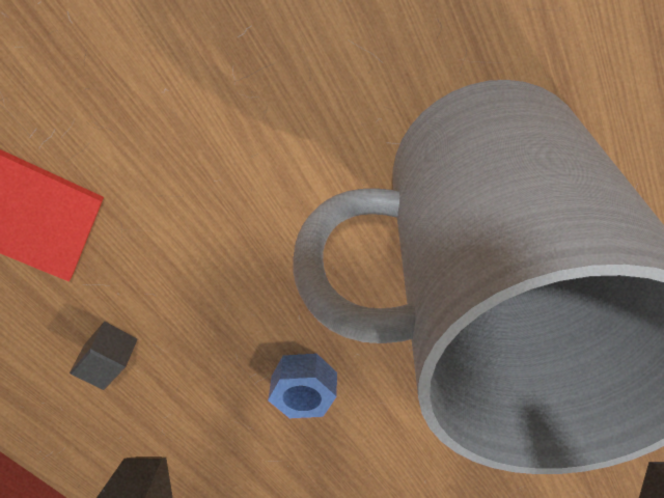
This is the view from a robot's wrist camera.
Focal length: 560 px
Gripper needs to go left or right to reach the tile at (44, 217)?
left
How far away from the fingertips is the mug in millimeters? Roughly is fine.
~67 millimetres
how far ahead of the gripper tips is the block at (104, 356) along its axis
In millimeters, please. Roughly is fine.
~160 millimetres
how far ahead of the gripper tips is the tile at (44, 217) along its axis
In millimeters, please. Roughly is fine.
~161 millimetres
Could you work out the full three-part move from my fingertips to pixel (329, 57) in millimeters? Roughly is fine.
16 millimetres left / 56 millimetres up / 149 millimetres forward
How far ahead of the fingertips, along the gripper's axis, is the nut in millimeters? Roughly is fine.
~182 millimetres
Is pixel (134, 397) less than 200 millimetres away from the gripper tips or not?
no
